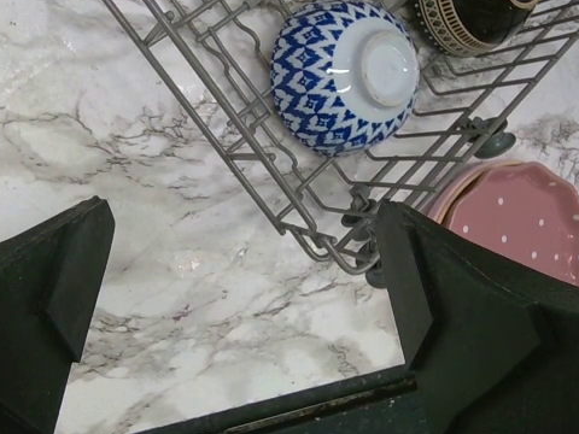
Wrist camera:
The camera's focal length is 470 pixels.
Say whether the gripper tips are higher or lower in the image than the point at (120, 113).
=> In the image, the gripper tips appear lower than the point at (120, 113).
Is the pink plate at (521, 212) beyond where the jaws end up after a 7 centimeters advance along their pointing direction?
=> yep
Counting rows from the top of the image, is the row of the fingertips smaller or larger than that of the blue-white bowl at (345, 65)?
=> The row number is larger for the fingertips.
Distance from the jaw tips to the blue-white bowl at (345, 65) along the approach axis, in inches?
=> Around 6.0 inches forward.
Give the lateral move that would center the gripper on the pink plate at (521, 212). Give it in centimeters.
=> Something like 23.8 centimeters to the right.
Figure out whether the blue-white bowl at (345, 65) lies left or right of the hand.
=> right
